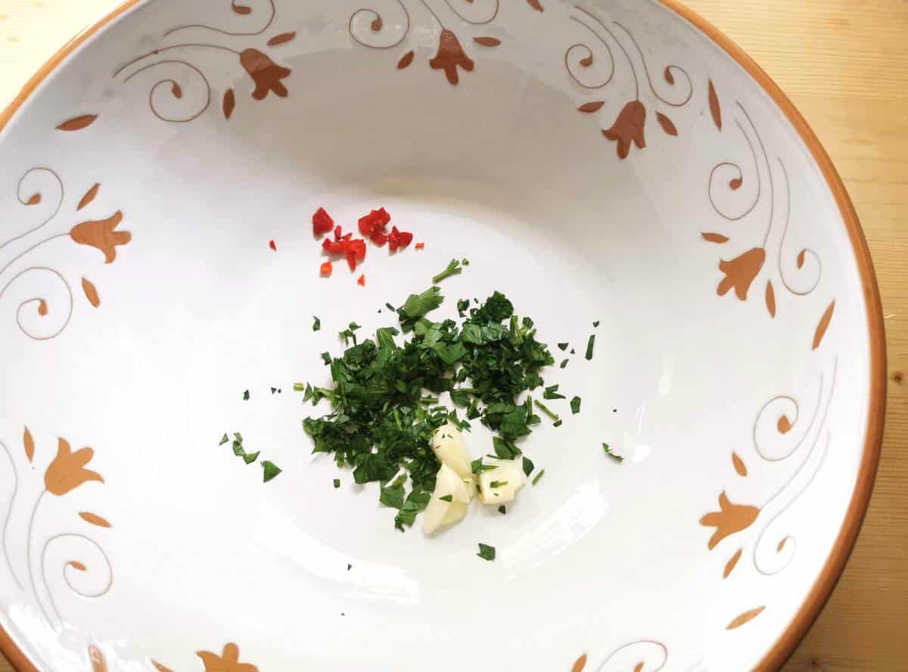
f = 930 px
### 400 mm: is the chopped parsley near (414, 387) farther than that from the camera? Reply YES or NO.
NO

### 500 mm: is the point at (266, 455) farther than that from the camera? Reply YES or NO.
NO

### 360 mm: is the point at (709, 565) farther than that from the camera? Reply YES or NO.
NO

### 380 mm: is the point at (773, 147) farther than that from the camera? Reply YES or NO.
NO

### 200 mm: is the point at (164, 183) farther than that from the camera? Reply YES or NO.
YES

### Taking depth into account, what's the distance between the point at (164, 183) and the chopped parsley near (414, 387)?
Approx. 100 mm

